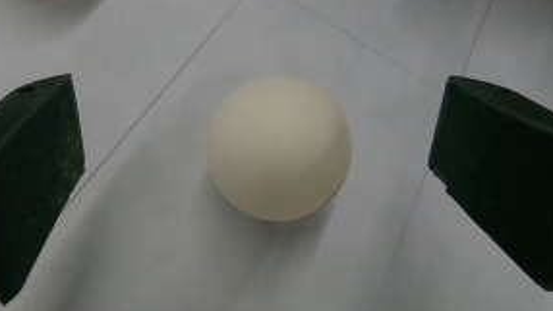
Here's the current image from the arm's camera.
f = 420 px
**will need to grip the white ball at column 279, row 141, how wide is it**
0.04 m.

